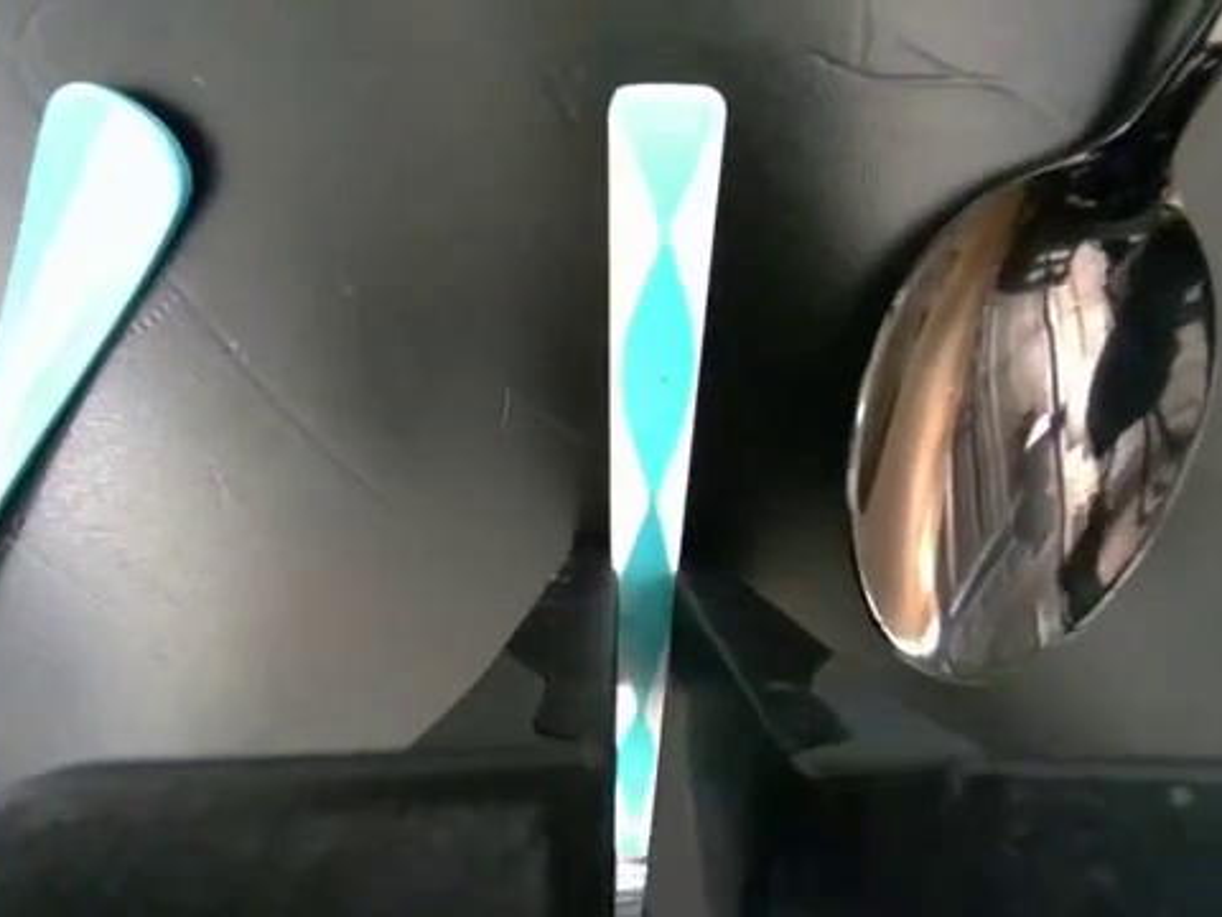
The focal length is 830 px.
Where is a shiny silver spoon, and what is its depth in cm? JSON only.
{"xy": [1042, 360], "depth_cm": 8.5}
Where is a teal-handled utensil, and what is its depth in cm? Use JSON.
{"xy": [668, 118], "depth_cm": 8.1}
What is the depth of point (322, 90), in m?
0.086
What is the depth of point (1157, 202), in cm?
8.0
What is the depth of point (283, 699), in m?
0.120
